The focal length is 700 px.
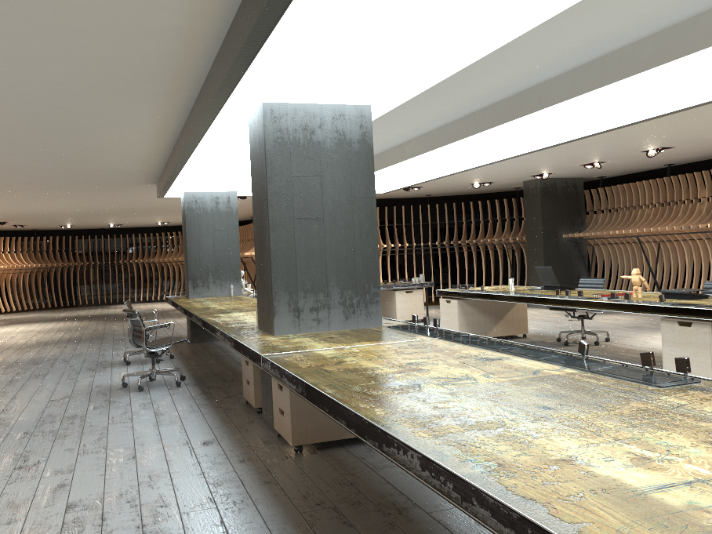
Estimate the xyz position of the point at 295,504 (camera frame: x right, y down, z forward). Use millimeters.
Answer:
(-327, 1280, 3788)

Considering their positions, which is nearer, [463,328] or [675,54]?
[675,54]

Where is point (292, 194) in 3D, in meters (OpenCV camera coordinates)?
(-0.49, -0.57, 5.38)

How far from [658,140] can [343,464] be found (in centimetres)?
778

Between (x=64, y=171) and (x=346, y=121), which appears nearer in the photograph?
(x=346, y=121)

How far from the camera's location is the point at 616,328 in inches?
424

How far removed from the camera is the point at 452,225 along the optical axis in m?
22.2

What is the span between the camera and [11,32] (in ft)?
13.8

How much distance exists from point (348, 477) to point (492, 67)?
333 centimetres

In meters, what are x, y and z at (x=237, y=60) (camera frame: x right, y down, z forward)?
(-0.71, -1.25, 4.18)

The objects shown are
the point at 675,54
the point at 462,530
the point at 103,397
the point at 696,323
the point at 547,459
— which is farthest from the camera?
the point at 103,397

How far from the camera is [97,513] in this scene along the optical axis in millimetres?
3821

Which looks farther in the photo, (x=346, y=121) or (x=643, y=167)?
(x=643, y=167)

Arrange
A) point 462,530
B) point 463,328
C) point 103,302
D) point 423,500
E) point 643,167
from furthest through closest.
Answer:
point 103,302
point 643,167
point 463,328
point 423,500
point 462,530

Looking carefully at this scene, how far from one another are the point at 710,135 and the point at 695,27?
5.99 meters

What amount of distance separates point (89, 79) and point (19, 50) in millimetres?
796

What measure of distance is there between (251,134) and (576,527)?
15.9ft

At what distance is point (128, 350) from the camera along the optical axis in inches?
440

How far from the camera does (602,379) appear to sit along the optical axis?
296 cm

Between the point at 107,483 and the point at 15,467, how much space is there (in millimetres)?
910

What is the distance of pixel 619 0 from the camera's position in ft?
13.4

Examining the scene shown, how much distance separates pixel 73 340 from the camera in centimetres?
1312

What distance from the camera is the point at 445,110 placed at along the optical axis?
23.3 ft
